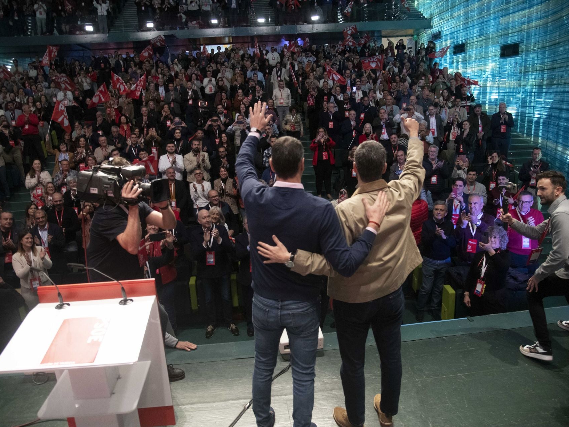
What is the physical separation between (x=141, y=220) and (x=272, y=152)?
1.06m

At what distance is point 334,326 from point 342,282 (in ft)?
10.5

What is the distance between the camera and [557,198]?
311 cm

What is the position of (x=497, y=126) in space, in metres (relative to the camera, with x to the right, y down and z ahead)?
(4.45, -1.82, 9.49)

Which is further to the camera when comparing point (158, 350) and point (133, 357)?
point (158, 350)

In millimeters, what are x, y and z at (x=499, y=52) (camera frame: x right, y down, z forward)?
(6248, -4695, 13223)

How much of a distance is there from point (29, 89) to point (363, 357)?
11577 millimetres

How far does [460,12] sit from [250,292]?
51.3 ft

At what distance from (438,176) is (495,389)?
526 centimetres

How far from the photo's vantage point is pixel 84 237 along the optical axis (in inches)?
98.0

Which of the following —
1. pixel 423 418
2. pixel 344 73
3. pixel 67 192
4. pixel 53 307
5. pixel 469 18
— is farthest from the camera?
pixel 469 18

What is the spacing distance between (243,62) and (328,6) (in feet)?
20.0

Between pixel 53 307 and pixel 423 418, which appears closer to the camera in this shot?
pixel 53 307

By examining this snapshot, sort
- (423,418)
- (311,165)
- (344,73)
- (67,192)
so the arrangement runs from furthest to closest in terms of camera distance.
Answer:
(344,73)
(311,165)
(67,192)
(423,418)

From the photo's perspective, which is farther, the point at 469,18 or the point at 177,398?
the point at 469,18

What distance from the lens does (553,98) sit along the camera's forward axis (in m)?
9.93

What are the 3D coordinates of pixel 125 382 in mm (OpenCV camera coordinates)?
(-727, 774, 2042)

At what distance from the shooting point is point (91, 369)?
6.32 ft

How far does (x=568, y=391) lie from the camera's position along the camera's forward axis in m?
2.86

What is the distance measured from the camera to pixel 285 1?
17.6 metres

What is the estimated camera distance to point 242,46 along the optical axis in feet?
59.8

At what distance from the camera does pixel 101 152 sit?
7.82m

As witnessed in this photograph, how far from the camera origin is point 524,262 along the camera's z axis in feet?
17.7
